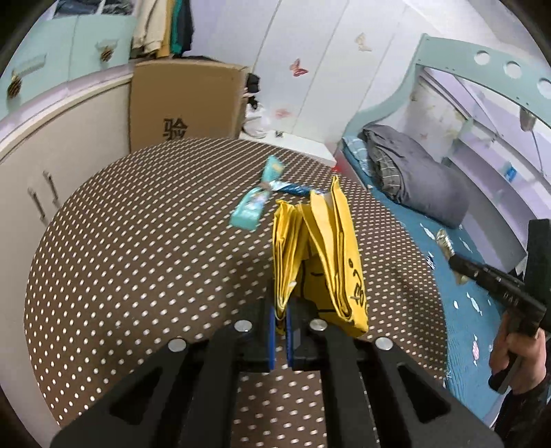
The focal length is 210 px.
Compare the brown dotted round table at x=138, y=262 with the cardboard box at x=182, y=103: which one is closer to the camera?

the brown dotted round table

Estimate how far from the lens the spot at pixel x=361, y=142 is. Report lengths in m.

around 1.360 m

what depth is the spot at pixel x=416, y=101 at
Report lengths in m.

around 1.187 m

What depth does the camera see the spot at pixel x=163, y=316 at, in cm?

around 14.4 cm

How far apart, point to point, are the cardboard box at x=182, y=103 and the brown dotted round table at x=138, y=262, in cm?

around 70.6 cm

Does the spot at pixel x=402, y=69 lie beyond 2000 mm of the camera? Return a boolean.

false

